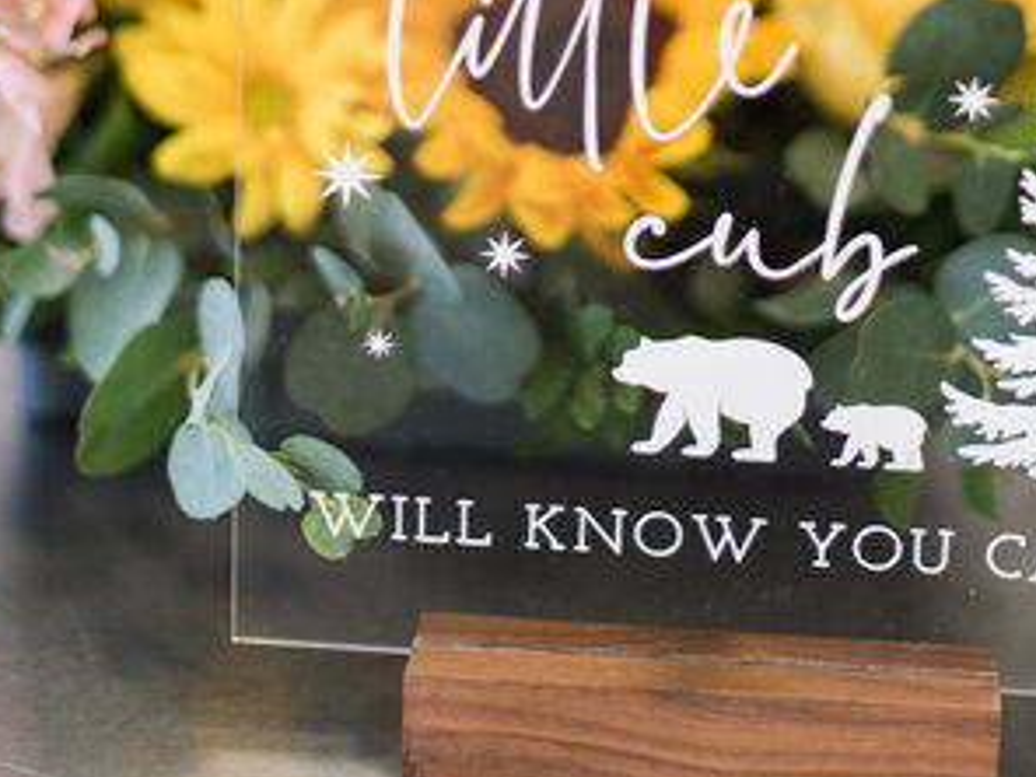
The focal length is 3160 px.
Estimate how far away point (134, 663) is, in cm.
73.3
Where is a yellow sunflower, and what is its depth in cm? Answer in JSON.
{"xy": [551, 134], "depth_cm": 68.4}
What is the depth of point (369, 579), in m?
0.710
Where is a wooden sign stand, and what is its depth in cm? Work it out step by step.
Position in the image: (705, 715)
Endpoints: (411, 694), (999, 736)
Size in pixels = √((999 - 411)² + (736 - 694)²) = 589 px
Real size ≈ 12.8 cm
Depth = focal length · real size / size in pixels = 3160 · 12.8 / 589 = 68.7 cm
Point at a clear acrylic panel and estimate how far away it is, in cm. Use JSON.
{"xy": [782, 15], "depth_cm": 67.9}
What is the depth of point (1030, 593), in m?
0.696
